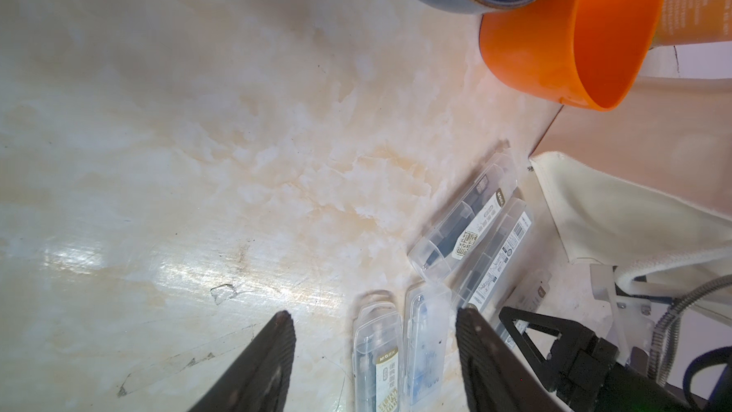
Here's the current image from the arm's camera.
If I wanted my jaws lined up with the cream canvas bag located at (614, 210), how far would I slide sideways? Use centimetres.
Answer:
Right: 23.9 centimeters
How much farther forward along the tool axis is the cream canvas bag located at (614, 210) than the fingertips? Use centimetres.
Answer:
16.4 centimeters
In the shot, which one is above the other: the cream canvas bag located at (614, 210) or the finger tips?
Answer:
The cream canvas bag located at (614, 210)
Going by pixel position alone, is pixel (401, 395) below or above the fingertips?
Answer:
Below
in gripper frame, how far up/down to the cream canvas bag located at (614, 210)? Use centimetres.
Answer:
Down: 6.5 centimeters
